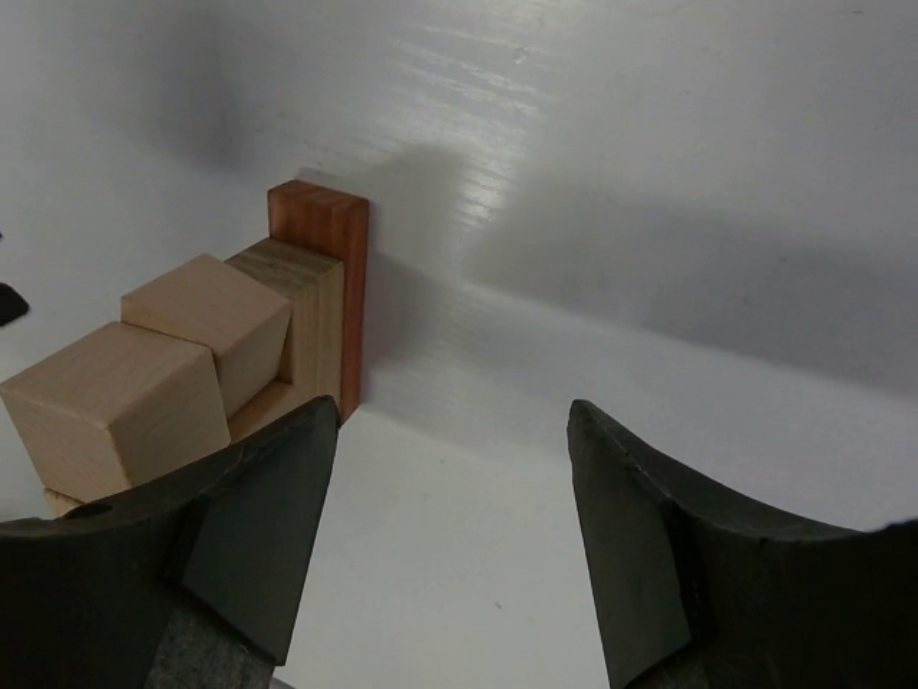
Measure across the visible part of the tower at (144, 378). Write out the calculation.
Physical span ≈ 10.5 cm
Endpoints: (20, 435), (365, 278)
Span in the image = √((365 - 20)² + (435 - 278)²) = 379 px
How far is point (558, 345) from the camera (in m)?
0.187
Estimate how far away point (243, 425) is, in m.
0.154
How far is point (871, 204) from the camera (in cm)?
13.7
